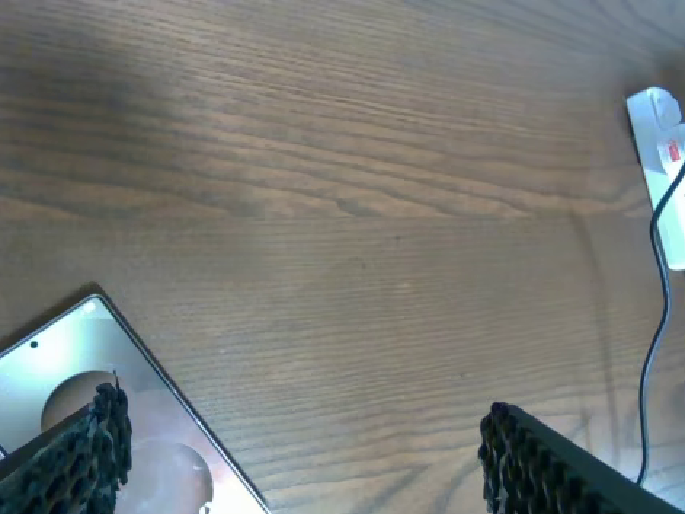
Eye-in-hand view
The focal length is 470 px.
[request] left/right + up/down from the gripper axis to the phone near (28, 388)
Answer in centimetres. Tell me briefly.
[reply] Move the gripper 13.8 centimeters left and 8.1 centimeters down.
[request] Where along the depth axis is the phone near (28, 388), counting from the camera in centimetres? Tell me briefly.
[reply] 22.6 centimeters from the camera.
